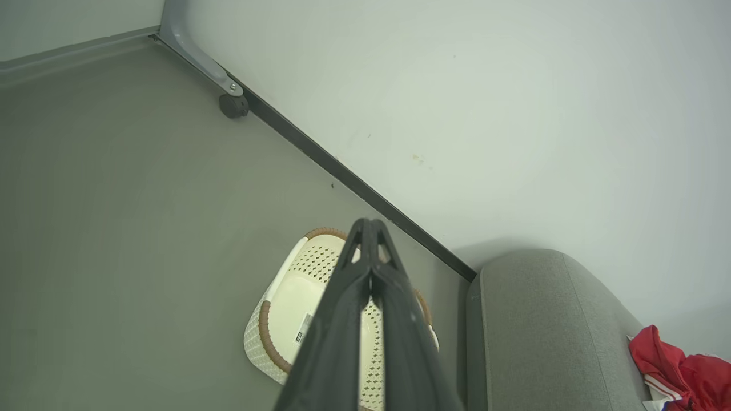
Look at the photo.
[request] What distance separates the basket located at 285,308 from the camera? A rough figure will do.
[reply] Estimated at 51 cm.
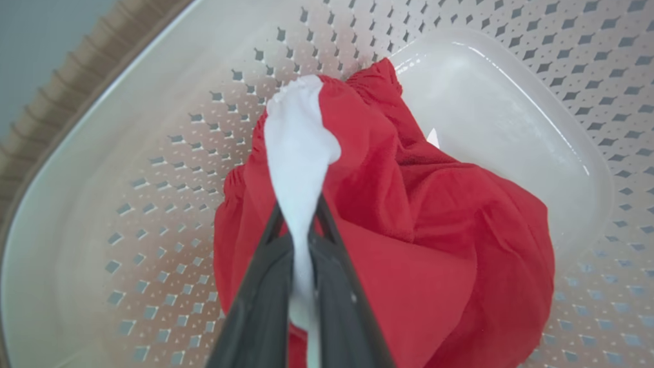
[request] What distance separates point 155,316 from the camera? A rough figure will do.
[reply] Estimated at 14 cm.
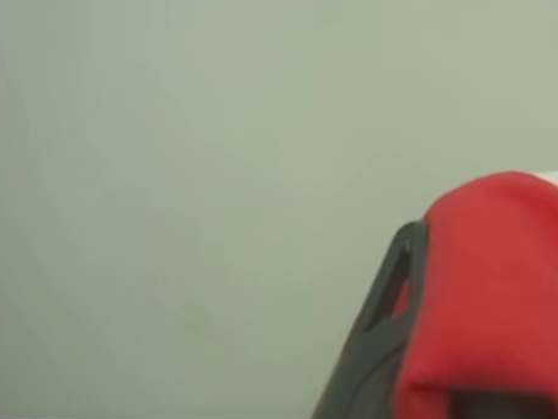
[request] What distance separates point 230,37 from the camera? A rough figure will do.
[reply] Estimated at 61 cm.
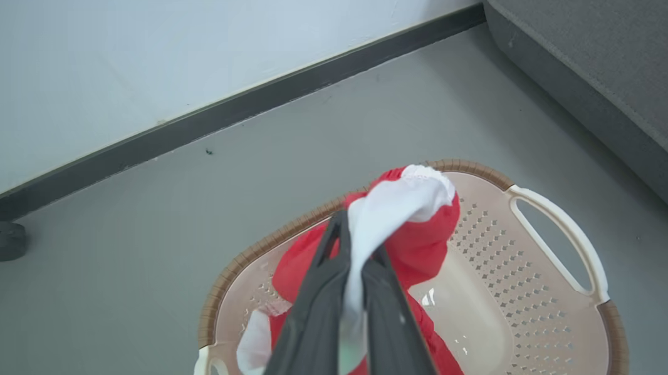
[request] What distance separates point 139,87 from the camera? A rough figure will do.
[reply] Estimated at 42 cm.
